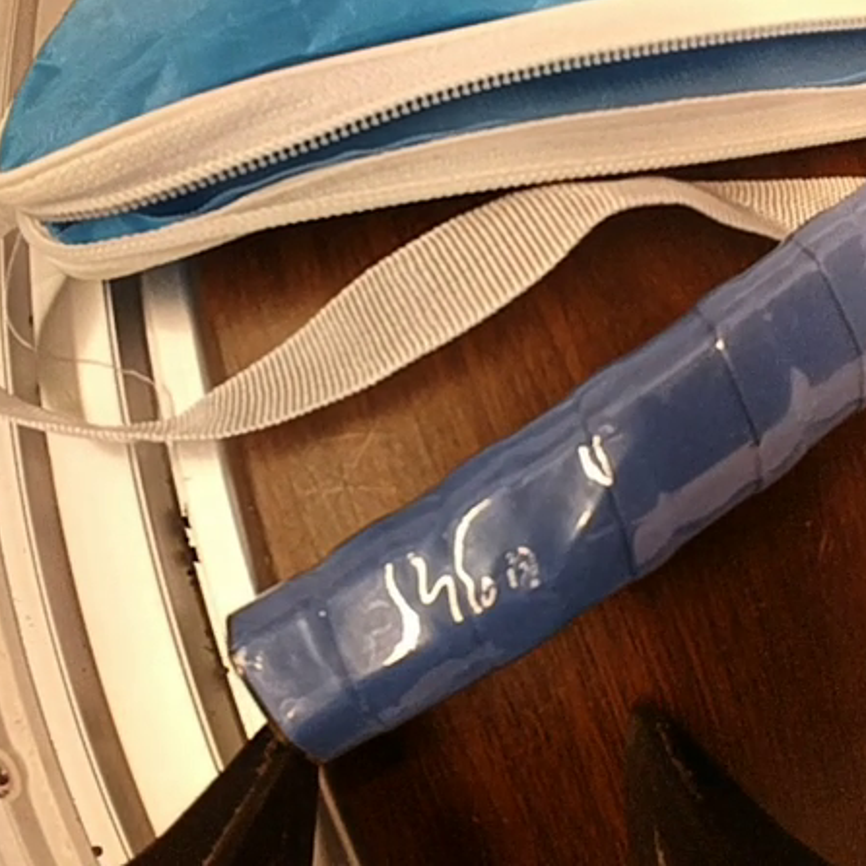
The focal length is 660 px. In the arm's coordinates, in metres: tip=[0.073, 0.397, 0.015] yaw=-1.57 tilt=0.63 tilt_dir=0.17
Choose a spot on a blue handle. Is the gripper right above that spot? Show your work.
Blue handle: at (579, 505)
Spot straight below the gripper: (472, 739)
Gap right in the image ≈ 0.017 m
Gap up in the image ≈ 0.038 m
Image right, in the arm's axes = (cos(yaw), sin(yaw)) = (cos(-1.57), sin(-1.57)) = (0.001, -1.000)
Image up, in the arm's axes = (-sin(yaw), cos(yaw)) = (1.000, 0.001)
Move = gap right * image right + gap up * image up = 0.017 * (0.001, -1.000) + 0.038 * (1.000, 0.001) = (0.038, -0.017) m
Goal = tip + move = (0.073, 0.397) + (0.038, -0.017) = (0.111, 0.380) m
Length of the move = sqrt(0.038^2 + (-0.017)^2) = 0.042 m
Lined up (within 0.02 m)? 0.042 >= 0.02, so no
